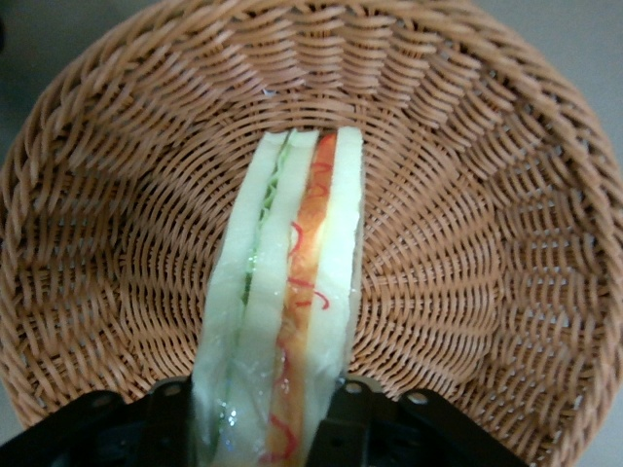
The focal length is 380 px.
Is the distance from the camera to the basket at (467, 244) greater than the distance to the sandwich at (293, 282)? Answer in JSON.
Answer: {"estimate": true}
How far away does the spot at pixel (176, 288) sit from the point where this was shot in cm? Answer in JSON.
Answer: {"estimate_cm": 20.8}
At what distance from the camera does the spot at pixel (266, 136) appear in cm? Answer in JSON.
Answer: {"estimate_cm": 18.3}
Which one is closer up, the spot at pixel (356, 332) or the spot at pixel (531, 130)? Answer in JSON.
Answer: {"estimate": "spot at pixel (531, 130)"}
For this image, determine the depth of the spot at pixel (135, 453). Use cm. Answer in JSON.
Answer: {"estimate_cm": 8.8}
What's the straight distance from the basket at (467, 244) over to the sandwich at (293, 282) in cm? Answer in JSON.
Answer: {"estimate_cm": 10.8}
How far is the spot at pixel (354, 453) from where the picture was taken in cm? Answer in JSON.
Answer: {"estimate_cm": 9.1}
